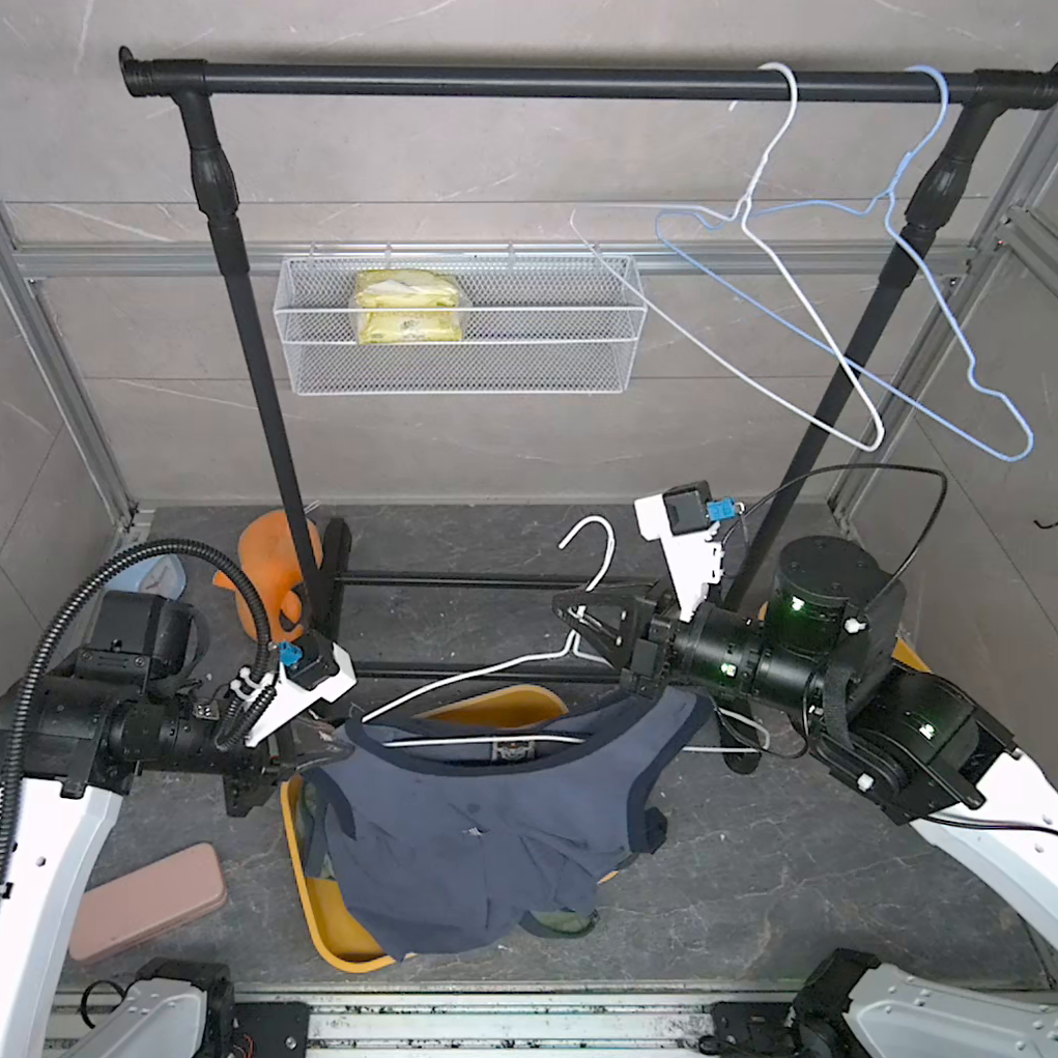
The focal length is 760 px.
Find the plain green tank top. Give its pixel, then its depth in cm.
(564, 920), 76.5 cm
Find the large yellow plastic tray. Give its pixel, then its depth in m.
(343, 938), 0.815 m
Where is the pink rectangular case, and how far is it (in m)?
(113, 913), 0.844 m
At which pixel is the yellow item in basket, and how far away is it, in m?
(395, 307), 0.887 m
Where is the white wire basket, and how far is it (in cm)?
(388, 323), 87.9 cm
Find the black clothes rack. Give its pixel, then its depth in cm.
(936, 195), 57.7 cm
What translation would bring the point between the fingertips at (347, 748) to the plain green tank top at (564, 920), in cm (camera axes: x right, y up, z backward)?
20.3, -20.4, -12.4
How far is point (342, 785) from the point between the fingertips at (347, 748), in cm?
4.4
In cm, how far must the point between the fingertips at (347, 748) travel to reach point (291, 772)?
9.3
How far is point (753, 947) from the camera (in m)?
0.81
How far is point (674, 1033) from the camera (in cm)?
76.4
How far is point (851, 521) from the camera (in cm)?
128.2
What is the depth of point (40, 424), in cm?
104.7
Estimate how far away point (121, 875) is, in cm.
84.8
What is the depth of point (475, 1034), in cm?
76.5
